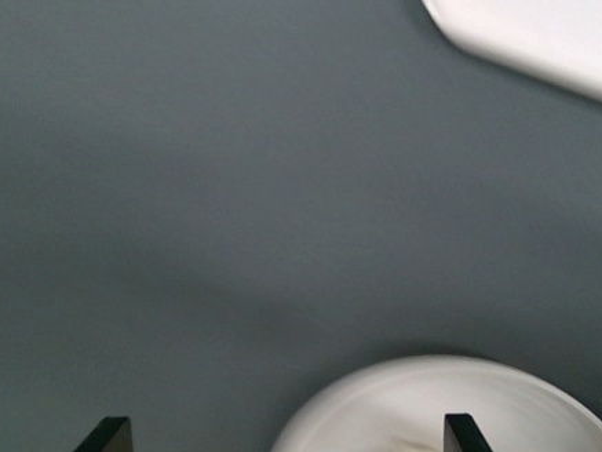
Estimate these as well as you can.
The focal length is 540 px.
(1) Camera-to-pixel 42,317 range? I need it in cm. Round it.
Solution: From where the picture was taken, pixel 42,317 is about 34 cm away.
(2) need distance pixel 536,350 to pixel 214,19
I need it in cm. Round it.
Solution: The vector from pixel 536,350 to pixel 214,19 has a length of 24 cm.
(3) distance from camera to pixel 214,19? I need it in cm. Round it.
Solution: Pixel 214,19 sits 28 cm from the camera.
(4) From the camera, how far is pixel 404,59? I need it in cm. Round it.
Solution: From the viewpoint of this photo, pixel 404,59 is 26 cm away.
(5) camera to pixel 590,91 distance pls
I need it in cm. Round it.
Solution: The scene depth at pixel 590,91 is 25 cm.
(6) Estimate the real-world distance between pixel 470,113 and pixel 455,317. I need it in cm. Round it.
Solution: The direct distance between pixel 470,113 and pixel 455,317 works out to 11 cm.
